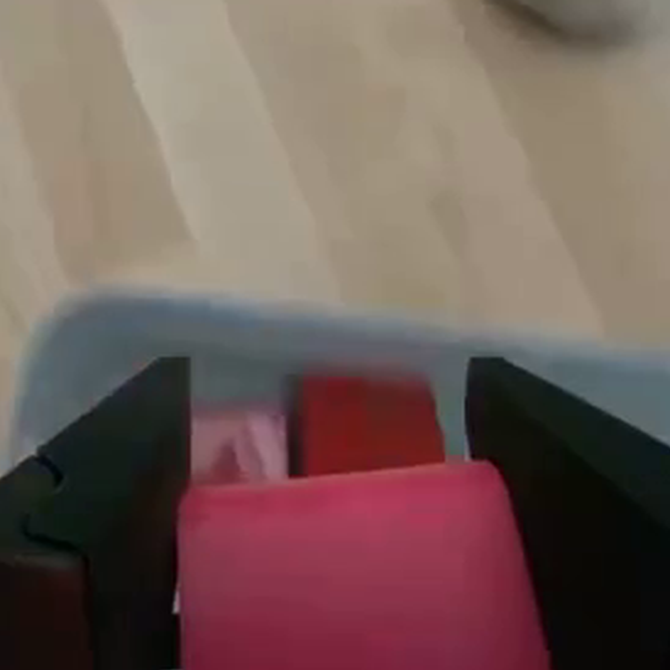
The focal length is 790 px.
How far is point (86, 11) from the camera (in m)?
0.329
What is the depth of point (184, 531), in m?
0.087
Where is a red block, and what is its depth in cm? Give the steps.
Pixel: (360, 568)
Endpoints: (179, 575), (529, 575)
Apparent size = 529 − 179 = 350 px
True size ≈ 3.8 cm
Distance from the camera = focal length × true size ÷ apparent size = 790 × 3.8 ÷ 350 = 8.6 cm
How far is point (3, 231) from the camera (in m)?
0.298
